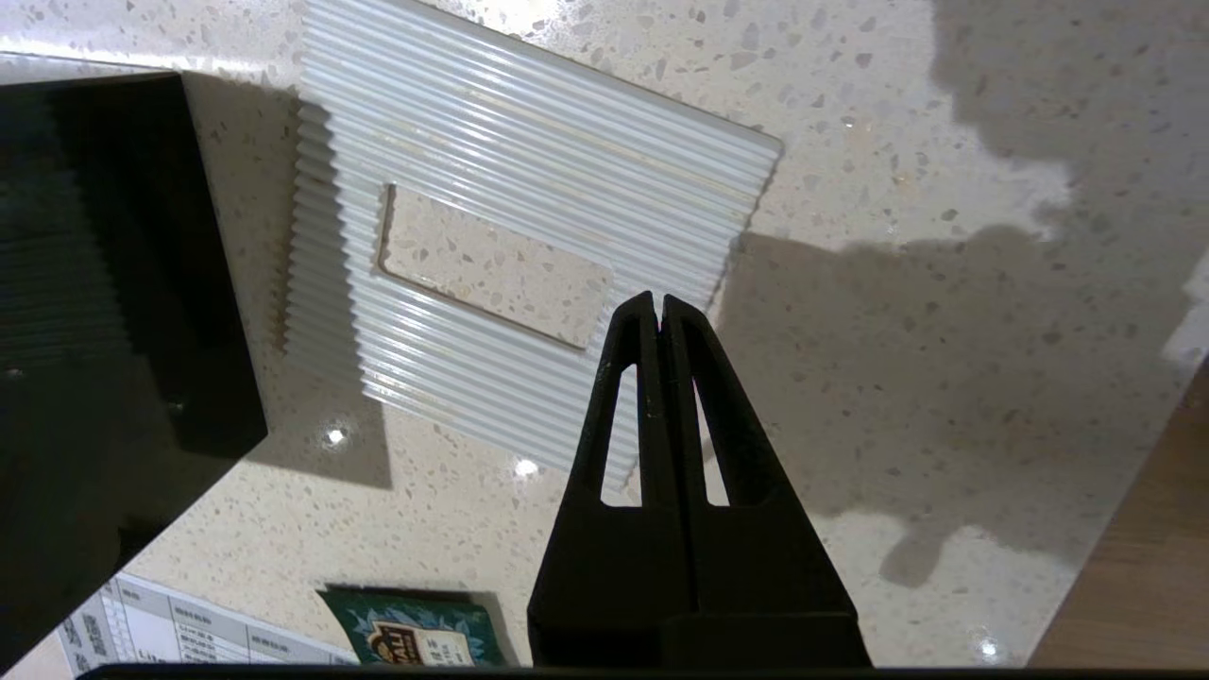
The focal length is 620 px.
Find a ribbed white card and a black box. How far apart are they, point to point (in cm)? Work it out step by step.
Ribbed white card: at (529, 189), depth ≈ 17.2 cm
Black box: at (104, 313), depth ≈ 16.6 cm
Difference in the image plane ≈ 12.0 cm
Depth difference = 17.2 - 16.6 = 0.6 cm
Straight-line distance = √(difference in the image plane² + depth difference²) = √(12.0² + 0.6²) = 12.0 cm
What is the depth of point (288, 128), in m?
0.177
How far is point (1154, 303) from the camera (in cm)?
15.4
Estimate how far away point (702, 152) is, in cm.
15.9
